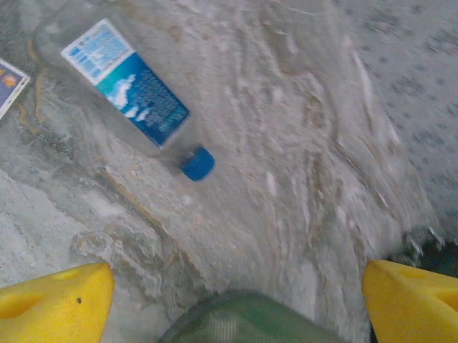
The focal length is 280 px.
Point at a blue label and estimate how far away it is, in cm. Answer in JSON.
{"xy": [101, 53], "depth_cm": 19.3}
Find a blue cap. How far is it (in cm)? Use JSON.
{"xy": [196, 168], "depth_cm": 25.3}
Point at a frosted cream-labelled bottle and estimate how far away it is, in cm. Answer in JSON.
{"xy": [86, 42], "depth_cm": 18.9}
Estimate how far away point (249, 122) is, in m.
0.330
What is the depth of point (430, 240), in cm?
59.4
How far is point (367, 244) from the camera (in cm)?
48.2
